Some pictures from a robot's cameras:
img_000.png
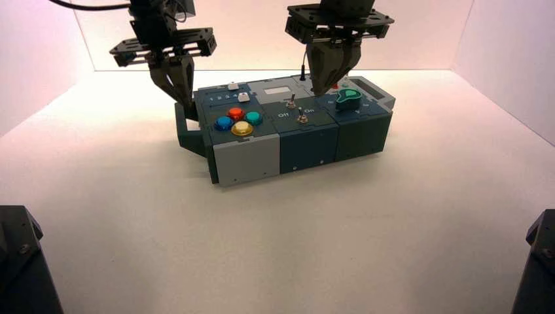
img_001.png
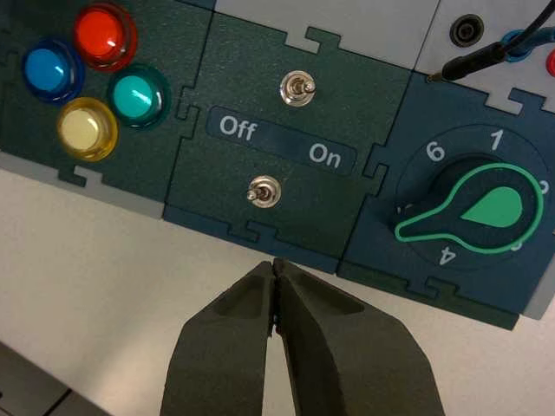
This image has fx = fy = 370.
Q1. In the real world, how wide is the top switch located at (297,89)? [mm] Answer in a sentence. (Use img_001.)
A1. The real width of the top switch located at (297,89) is roughly 17 millimetres.

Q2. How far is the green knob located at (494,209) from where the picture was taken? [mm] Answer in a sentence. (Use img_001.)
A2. Measured from the camera, the green knob located at (494,209) is 163 millimetres away.

